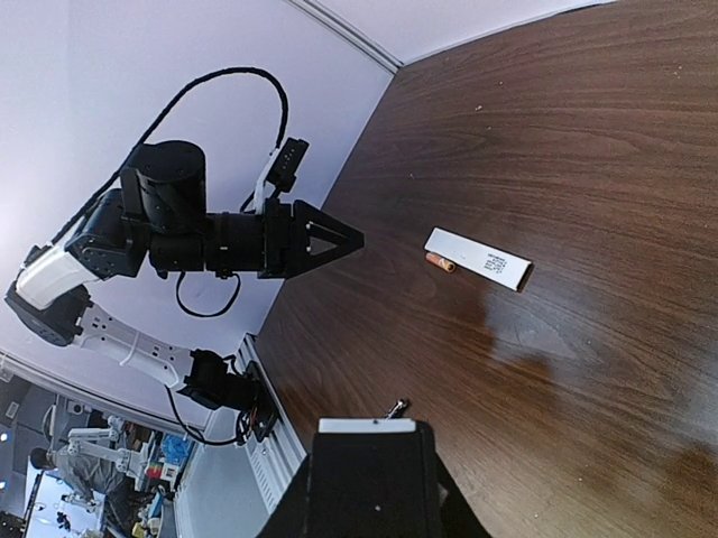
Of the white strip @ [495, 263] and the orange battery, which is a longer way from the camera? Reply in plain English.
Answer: The orange battery is the more distant one.
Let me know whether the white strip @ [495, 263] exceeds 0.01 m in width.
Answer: Yes
